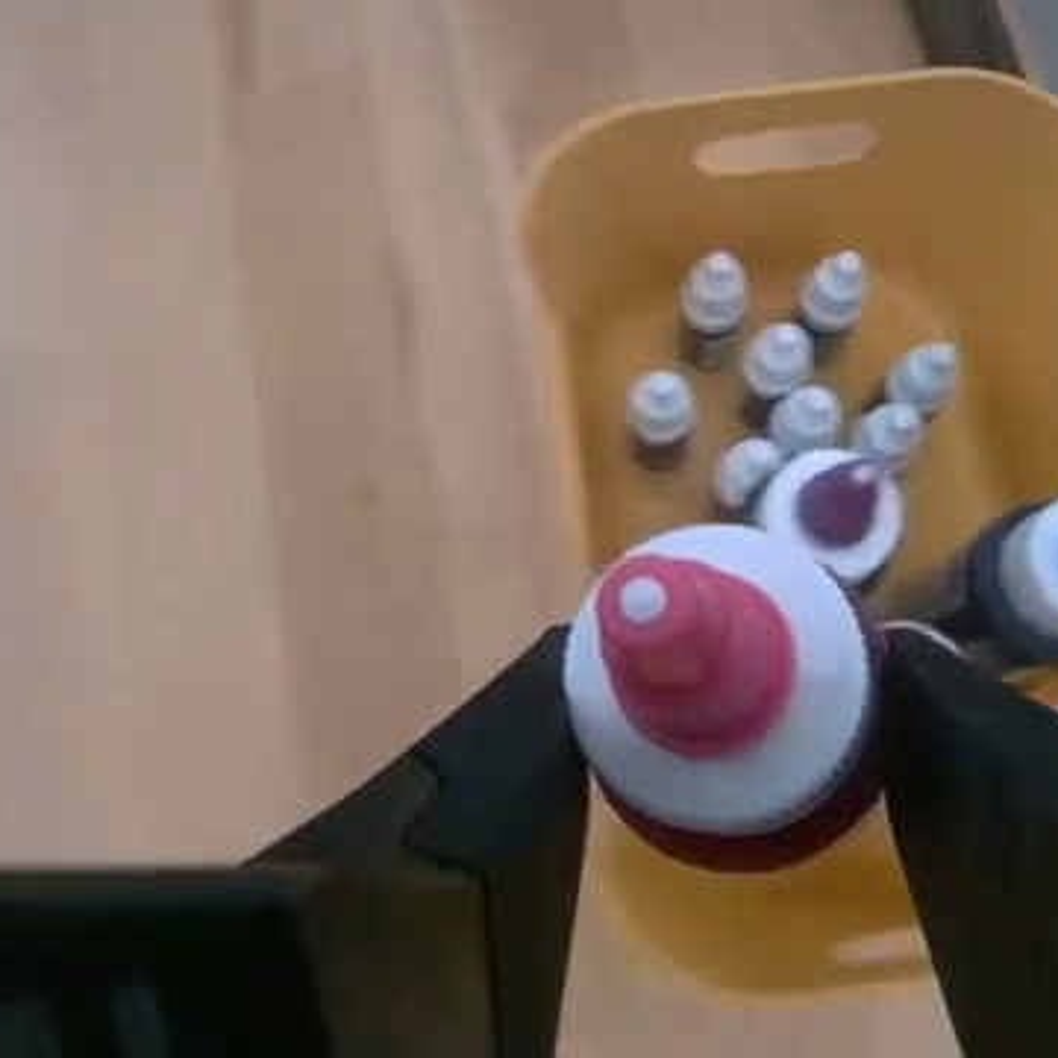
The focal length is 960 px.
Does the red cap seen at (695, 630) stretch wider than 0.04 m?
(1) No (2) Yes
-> 1
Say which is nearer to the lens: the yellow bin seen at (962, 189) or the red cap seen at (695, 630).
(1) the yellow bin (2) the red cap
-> 2
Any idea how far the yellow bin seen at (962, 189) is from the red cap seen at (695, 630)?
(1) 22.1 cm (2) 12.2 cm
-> 1
